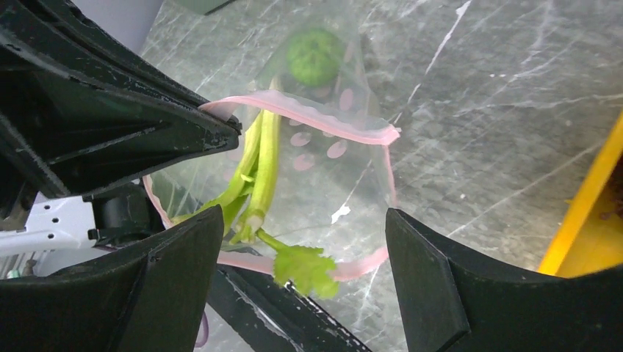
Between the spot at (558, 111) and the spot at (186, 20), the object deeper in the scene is the spot at (186, 20).
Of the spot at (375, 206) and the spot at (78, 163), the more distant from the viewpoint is the spot at (375, 206).
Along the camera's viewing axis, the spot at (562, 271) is 33 centimetres out.
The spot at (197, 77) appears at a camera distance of 55 centimetres.
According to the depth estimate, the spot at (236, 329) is 48 centimetres from the camera.
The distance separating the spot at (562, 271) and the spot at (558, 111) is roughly 17 centimetres.
